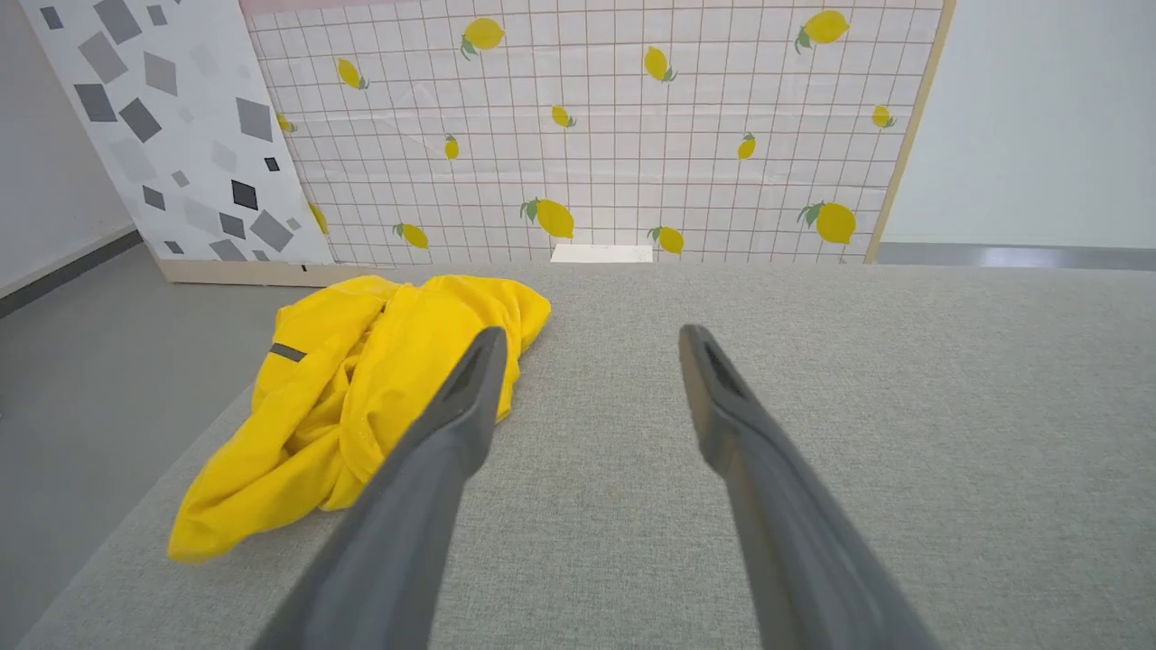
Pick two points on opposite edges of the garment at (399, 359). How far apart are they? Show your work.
Real span ≈ 22.1 cm
Edges: (200, 473), (527, 287)
Span in pixels = √((527 − 200)² + (473 − 287)²) = 376 px
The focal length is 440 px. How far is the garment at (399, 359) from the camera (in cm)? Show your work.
Distance = focal length × real span / span in pixels = 440 × 22.1 / 376 = 25.9 cm
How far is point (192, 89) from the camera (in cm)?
87.6
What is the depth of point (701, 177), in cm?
86.7
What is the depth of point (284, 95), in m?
0.869
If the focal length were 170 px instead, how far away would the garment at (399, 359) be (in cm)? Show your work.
Distance = focal length × real span / span in pixels = 170 × 22.1 / 376 = 10.0 cm
